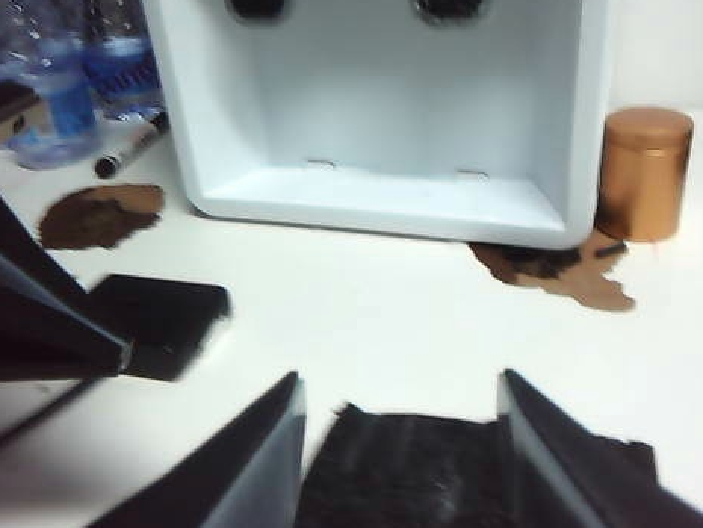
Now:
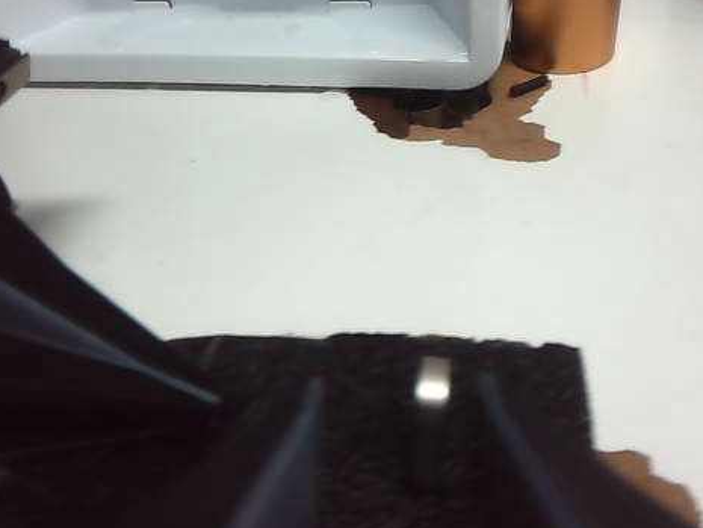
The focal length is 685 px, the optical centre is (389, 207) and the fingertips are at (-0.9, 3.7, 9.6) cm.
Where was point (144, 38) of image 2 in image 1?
[315, 192]
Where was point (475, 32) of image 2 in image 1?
[571, 208]
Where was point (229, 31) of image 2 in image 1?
[378, 191]
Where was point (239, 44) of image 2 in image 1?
[388, 202]
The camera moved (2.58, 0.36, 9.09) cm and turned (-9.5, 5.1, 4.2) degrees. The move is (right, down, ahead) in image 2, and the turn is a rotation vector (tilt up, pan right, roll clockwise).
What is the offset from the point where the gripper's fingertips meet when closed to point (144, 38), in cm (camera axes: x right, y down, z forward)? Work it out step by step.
Same point in image 1: (315, 192)
Lens distortion: small
With the camera's turn undone = (315, 192) rotated by (9.5, -5.1, -4.2) degrees = (245, 84)
Parallax in x = 245 − 144 = 101 px
Pixels from centre = 245 − 389 = -144 px
Depth = (focal length × move right − pixels from centre × move ahead) ÷ parallax = (685 × 2.58 − (-144) × 9.09) ÷ 101 = (1767.3 − (-1308.96)) ÷ 101 = 3076.26 ÷ 101 = 30.5 cm
Right of the camera ≈ -10.8 cm
Down from the camera ≈ -7.4 cm
Offset = (right, down, depth) − fingertips = (-10.8, -7.4, 30.5) − (-0.9, 3.7, 9.6) = (-9.9, -11.1, 20.9) cm
Between the fingers? no
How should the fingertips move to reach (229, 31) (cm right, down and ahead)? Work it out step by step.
Same point in image 1: (378, 191)
Lens distortion: small
With the camera's turn undone = (378, 191) rotated by (9.5, -5.1, -4.2) degrees = (311, 79)
Parallax in x = 311 − 229 = 82 px
Pixels from centre = 311 − 389 = -78 px
Depth = (focal length × move right − pixels from centre × move ahead) ÷ parallax = (685 × 2.58 − (-78) × 9.09) ÷ 82 = (1767.3 − (-709.02)) ÷ 82 = 2476.32 ÷ 82 = 30.2 cm
Right of the camera = (x − centre x) × depth ÷ focal length = (229 − 389) × 30.2 ÷ 685 = -7.1 cm
Down from the camera = (y − centre y) × depth ÷ focal length = (31 − 207) × 30.2 ÷ 685 = -7.8 cm
Offset = (right, down, depth) − fingertips = (-7.1, -7.8, 30.2) − (-0.9, 3.7, 9.6) = (-6.2, -11.5, 20.6) cm
Between the fingers? no
